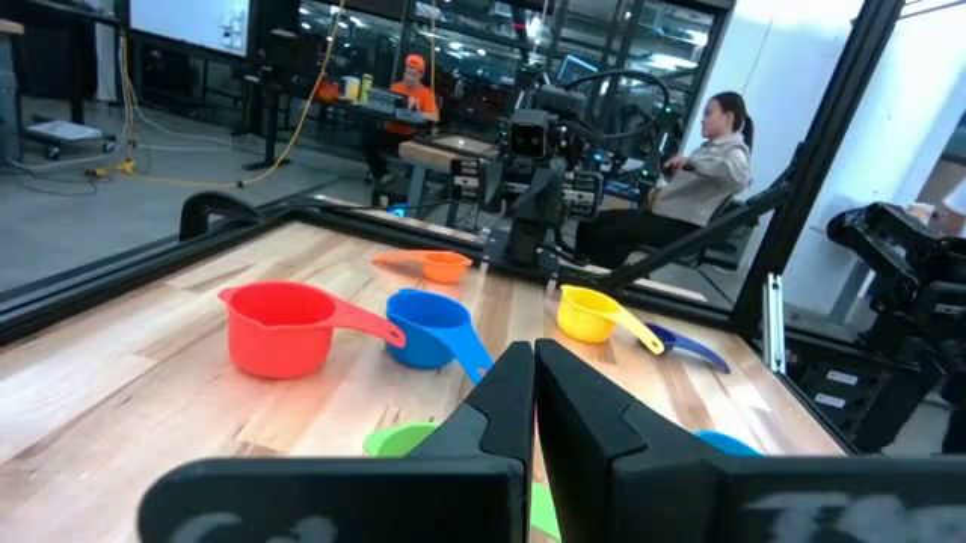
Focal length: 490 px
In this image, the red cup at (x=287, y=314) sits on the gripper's left.
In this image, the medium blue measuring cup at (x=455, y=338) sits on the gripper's left.
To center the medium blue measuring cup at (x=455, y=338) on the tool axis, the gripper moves 40 mm to the left and 144 mm down.
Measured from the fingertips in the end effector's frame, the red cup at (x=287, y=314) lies 187 mm to the left, 122 mm down and 295 mm forward.
